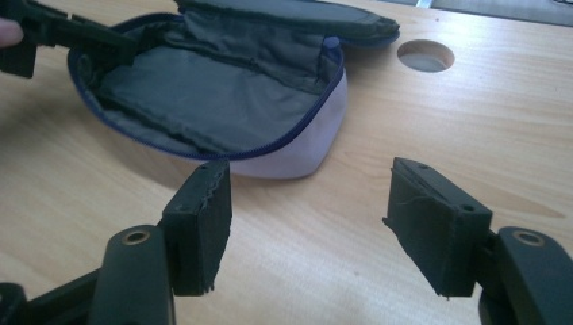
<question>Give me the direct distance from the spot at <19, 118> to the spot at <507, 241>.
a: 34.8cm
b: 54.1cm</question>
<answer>a: 34.8cm</answer>
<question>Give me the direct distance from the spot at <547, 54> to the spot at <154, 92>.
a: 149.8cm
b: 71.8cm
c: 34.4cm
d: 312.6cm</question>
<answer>c: 34.4cm</answer>
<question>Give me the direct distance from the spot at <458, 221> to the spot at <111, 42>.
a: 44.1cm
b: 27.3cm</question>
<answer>b: 27.3cm</answer>
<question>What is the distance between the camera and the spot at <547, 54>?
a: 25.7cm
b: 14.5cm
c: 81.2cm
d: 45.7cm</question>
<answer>a: 25.7cm</answer>
